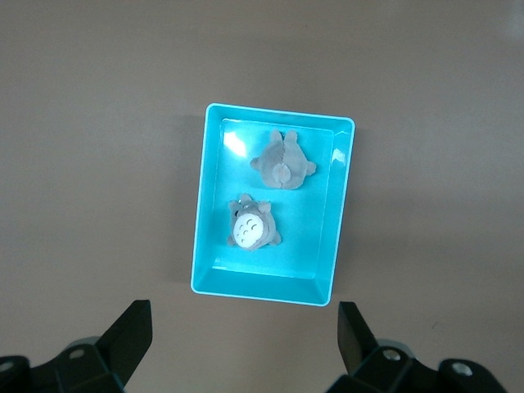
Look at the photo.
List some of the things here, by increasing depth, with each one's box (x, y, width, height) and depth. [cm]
- gray plush toy: [251, 130, 65, 59]; 52.6 cm
- gray plush toy: [227, 194, 54, 57]; 55.9 cm
- blue plastic tray: [192, 104, 163, 201]; 64.3 cm

